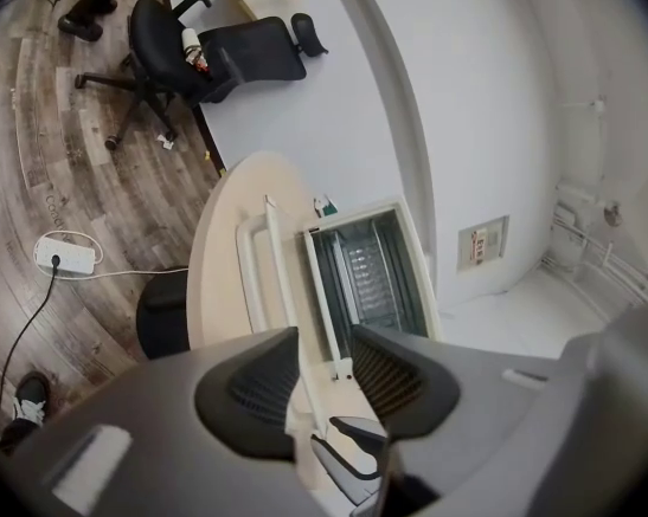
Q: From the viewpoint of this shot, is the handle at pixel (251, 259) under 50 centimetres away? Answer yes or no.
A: Yes.
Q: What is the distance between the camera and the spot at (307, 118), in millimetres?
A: 923 millimetres.
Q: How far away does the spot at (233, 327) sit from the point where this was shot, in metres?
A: 0.172 metres.
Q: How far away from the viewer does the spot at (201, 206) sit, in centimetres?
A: 93.5 centimetres.
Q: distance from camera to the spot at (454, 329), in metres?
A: 1.406 metres.
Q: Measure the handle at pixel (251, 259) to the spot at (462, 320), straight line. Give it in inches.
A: 77.4 inches.
